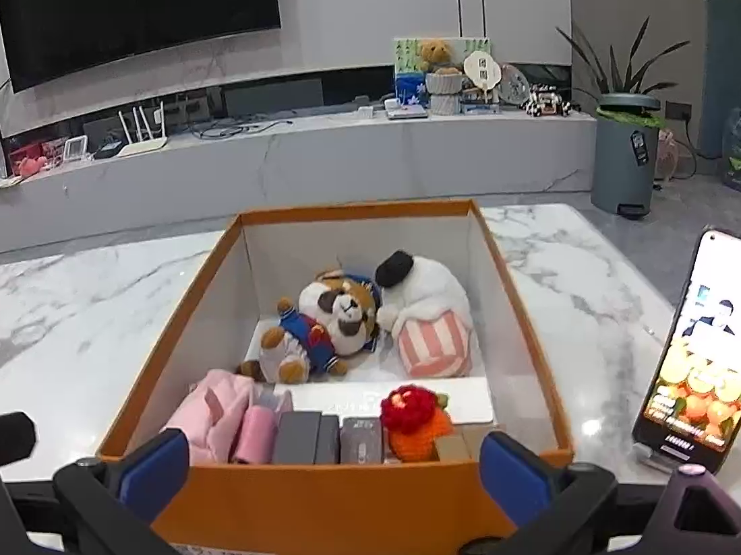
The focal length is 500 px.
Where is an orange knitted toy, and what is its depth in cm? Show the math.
Location: (413, 417)
Edge pixels: (386, 430), (447, 415)
Size in pixels = √((447 - 386)² + (430 - 415)²) = 63 px
Real size ≈ 4.0 cm
Distance from the camera = focal length × real size / size in pixels = 500 × 4.0 / 63 = 31.7 cm
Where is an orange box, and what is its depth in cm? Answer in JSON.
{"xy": [271, 511], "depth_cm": 21.2}
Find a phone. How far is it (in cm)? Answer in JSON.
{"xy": [721, 338], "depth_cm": 26.0}
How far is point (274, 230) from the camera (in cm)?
45.3
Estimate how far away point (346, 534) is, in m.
0.217
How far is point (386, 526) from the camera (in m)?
0.213
